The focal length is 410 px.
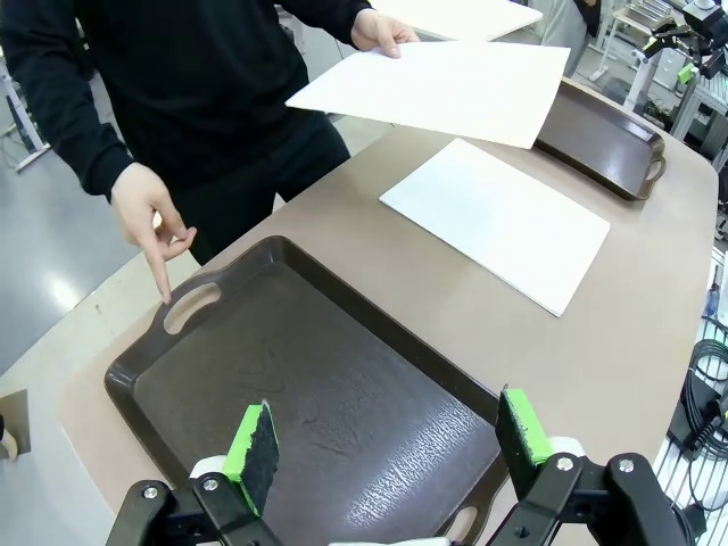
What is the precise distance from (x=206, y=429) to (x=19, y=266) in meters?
2.088

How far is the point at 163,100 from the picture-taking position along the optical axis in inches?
18.92

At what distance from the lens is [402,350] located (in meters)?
0.443

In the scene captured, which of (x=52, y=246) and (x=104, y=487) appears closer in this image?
(x=104, y=487)

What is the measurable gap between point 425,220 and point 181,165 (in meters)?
0.388

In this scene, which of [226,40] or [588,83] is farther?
[588,83]

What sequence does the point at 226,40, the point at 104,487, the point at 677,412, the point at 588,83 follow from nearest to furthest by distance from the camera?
the point at 104,487, the point at 226,40, the point at 677,412, the point at 588,83

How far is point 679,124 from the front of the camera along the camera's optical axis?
1.614 m

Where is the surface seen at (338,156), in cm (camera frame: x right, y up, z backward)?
(-6.3, 26.9, -78.2)

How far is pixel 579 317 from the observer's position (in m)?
0.478

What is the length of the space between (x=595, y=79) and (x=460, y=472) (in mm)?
3654

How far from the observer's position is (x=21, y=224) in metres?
1.741

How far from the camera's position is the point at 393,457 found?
0.385m

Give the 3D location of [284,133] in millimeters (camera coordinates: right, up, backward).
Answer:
(-145, 271, -656)

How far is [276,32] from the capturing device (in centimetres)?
52.2

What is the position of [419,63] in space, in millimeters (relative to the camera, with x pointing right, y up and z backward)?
(59, 276, -440)

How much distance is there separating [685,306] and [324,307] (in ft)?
1.741

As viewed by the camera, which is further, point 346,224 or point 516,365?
point 346,224

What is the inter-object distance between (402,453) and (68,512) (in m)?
1.496

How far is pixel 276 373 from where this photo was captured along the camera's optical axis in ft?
1.413

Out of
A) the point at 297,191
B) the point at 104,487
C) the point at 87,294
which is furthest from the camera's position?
the point at 87,294

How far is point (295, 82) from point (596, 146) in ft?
1.885

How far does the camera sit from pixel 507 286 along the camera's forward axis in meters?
0.502
